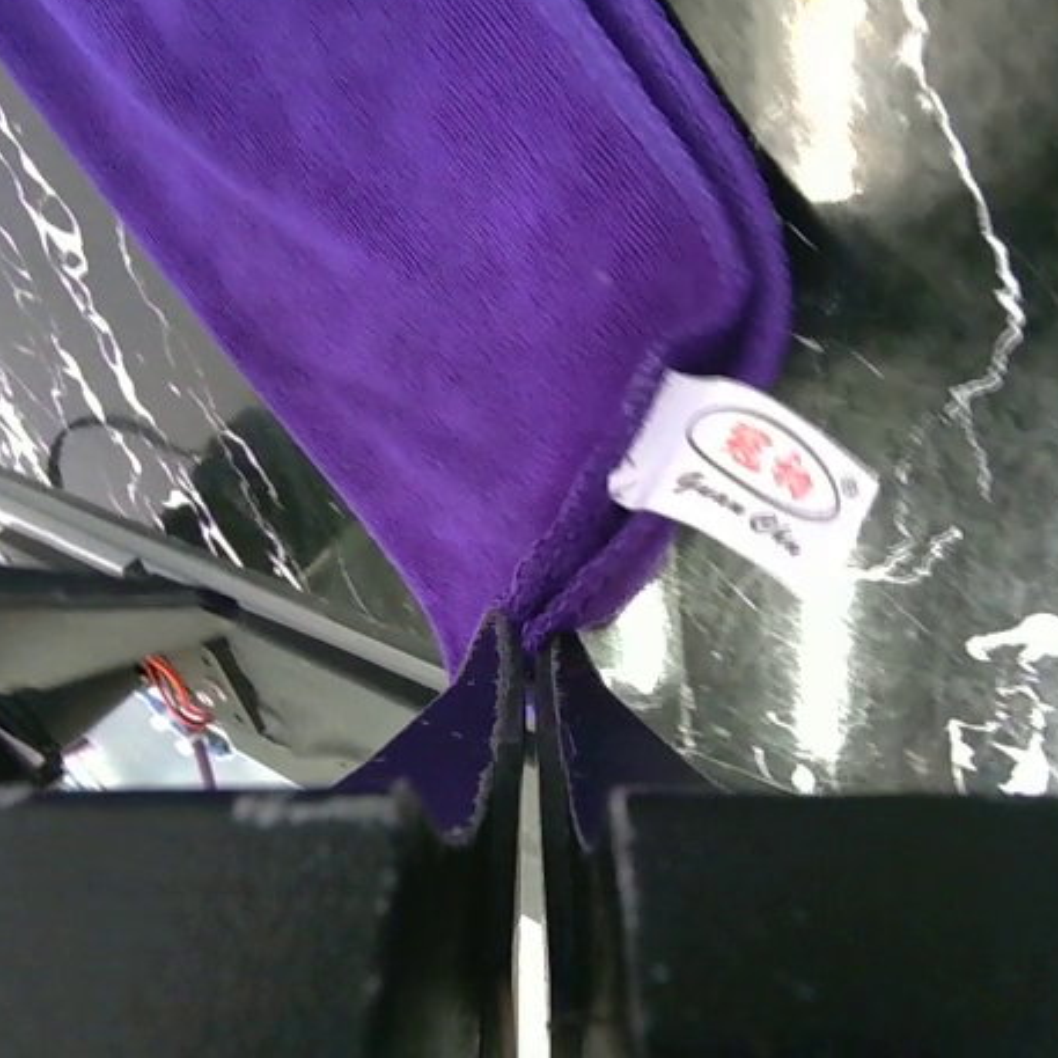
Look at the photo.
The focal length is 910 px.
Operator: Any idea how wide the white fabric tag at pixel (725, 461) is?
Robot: 21 millimeters
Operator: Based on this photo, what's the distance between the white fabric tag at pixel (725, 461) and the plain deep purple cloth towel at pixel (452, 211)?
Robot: 78 millimeters
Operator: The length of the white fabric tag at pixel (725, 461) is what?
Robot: 36 millimeters
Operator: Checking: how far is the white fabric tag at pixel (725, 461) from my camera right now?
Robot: 134 millimeters
